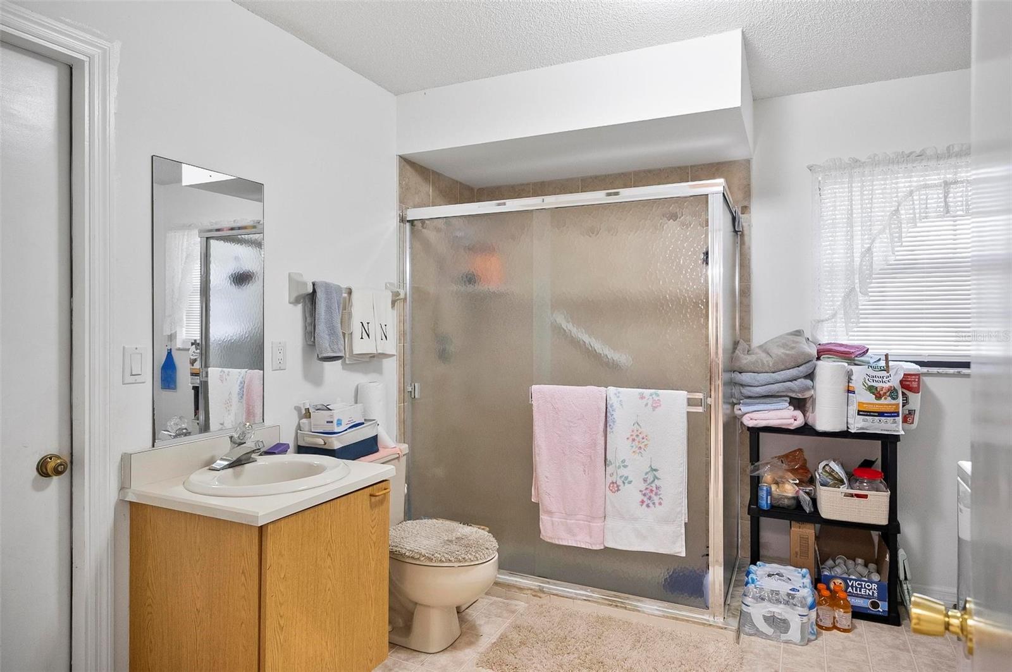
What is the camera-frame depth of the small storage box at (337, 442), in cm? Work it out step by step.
Edge pixels: (296, 448), (377, 437)
True span parallel to the image plane ≈ 34.1 cm
Span in the image = √((377 − 296)² + (448 − 437)²) = 82 px
Focal length ≈ 560 px
Depth = focal length × true span / span in the image = 560 × 34.1 / 82 = 232.9 cm
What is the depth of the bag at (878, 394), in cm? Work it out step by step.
Edge pixels: (877, 364), (877, 433)
True span parallel to the image plane ≈ 30.2 cm
Span in the image = 433 − 364 = 69 px
Depth = focal length × true span / span in the image = 560 × 30.2 / 69 = 245.1 cm
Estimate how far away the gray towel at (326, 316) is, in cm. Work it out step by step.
Edge pixels: (327, 281), (328, 362)
True span parallel to the image plane ≈ 33.8 cm
Span in the image = √((328 − 327)² + (362 − 281)²) = 81 px
Depth = focal length × true span / span in the image = 560 × 33.8 / 81 = 233.7 cm
